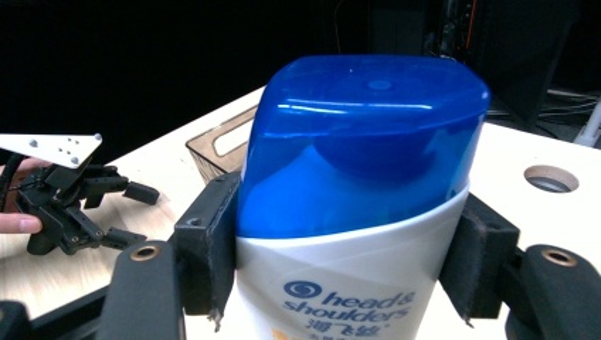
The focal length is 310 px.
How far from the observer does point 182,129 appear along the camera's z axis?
23.41 inches

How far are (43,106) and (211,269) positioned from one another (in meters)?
0.926

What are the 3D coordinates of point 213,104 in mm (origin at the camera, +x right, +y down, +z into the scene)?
(-290, -220, 1031)

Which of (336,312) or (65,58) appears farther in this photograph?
(65,58)

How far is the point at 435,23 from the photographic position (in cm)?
135.5

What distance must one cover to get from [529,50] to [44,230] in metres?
1.545

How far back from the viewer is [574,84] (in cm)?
158.5

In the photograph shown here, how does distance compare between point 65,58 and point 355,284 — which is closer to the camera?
point 355,284

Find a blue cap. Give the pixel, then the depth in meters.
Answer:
[362,133], 0.057 meters

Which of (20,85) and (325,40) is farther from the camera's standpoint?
(325,40)

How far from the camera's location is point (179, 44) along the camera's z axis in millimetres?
889

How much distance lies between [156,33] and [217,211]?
0.934 m

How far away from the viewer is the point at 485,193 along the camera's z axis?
1.119 ft

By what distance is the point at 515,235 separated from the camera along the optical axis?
68 millimetres

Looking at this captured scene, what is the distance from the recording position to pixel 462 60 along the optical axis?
5.117 feet

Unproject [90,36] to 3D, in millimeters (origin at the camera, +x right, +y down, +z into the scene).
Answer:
(-517, -329, 752)

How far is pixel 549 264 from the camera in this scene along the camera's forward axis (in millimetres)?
61

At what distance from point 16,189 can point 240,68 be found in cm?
82.3
